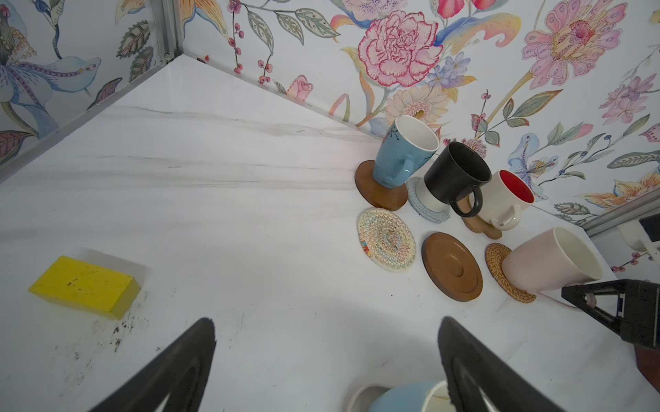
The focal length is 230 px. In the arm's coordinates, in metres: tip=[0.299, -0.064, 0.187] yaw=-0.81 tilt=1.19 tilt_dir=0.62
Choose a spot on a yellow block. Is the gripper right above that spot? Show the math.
Yellow block: pixel (79, 285)
Where the gripper would land: (263, 375)
Error right in the picture ≈ -0.164 m
Error up in the picture ≈ 0.050 m
Picture right, in the arm's axes = (cos(yaw), sin(yaw)) = (cos(-0.81), sin(-0.81)) = (0.689, -0.724)
Picture up, in the arm's axes = (-sin(yaw), cos(yaw)) = (0.724, 0.689)
Move = error right * picture right + error up * picture up = -0.164 * (0.689, -0.724) + 0.050 * (0.724, 0.689) = (-0.077, 0.153) m
Goal = tip + move = (0.299, -0.064) + (-0.077, 0.153) = (0.222, 0.089) m
Length of the move = sqrt((-0.077)^2 + 0.153^2) = 0.171 m
Lined up (within 0.02 m)? 0.171 >= 0.02, so no
